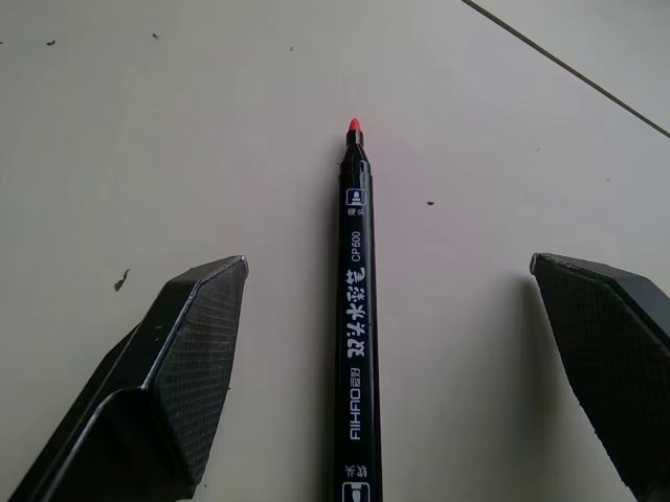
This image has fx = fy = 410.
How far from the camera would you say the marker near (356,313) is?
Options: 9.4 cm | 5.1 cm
9.4 cm
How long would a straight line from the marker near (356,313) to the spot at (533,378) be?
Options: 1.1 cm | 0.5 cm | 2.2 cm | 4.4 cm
4.4 cm
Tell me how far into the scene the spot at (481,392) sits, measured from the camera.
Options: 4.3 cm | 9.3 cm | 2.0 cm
9.3 cm
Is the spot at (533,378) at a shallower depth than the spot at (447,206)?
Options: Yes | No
Yes
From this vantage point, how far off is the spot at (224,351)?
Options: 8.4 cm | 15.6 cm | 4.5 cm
8.4 cm
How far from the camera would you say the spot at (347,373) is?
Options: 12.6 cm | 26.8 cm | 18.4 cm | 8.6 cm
8.6 cm
